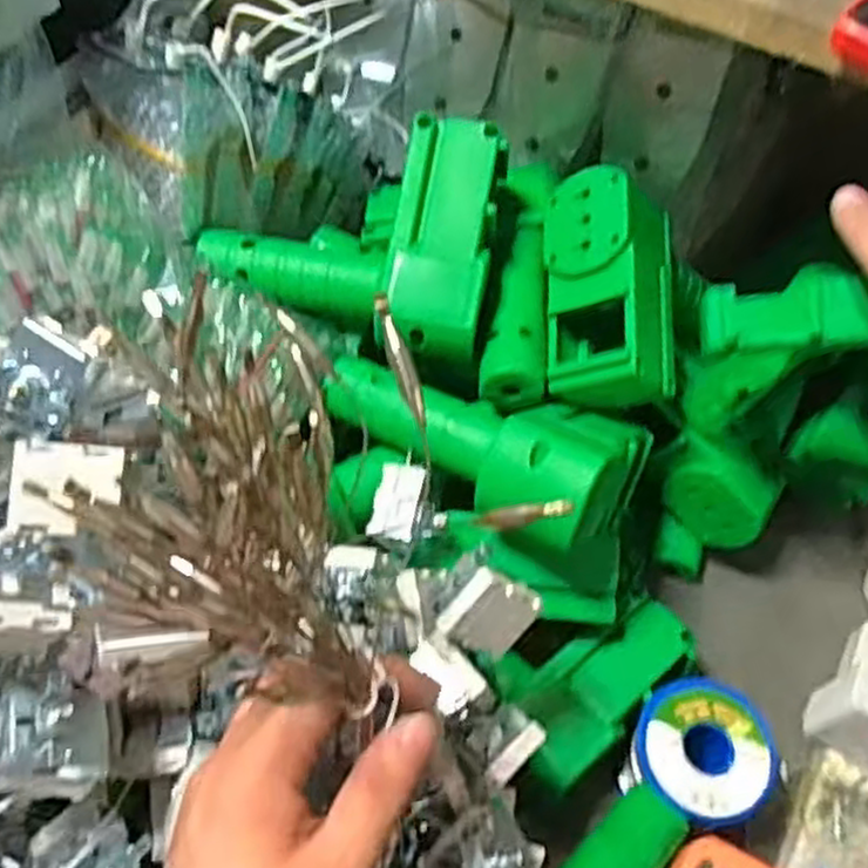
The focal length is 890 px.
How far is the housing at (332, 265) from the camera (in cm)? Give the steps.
Edge pixels: (196, 246), (491, 246)
True size: about 15.6 cm
Size in pixels = 491 - 196 = 295 px
Distance = focal length * true size / size in pixels = 890 * 15.6 / 295 = 47.1 cm
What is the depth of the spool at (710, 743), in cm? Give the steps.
Edge pixels: (640, 711), (776, 787)
True size: about 7.8 cm
Size in pixels = sqrt((776 - 640)^2 + (787 - 711)^2) = 156 px
Distance = focal length * true size / size in pixels = 890 * 7.8 / 156 = 44.5 cm
